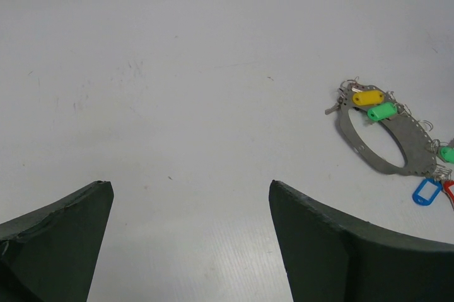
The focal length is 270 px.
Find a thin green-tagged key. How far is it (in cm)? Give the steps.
Pixel: (385, 110)
Opposite edges: (368, 116), (395, 107)
Apparent size = sqrt((395 - 368)**2 + (116 - 107)**2) = 28 px
Actual size ~ 4.3 cm
Depth = focal length * actual size / apparent size = 270 * 4.3 / 28 = 41.5 cm
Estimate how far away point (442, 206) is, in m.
0.366
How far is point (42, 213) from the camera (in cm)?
9.5
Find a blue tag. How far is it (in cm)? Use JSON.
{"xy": [430, 188], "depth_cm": 37.3}
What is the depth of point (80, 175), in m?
0.385
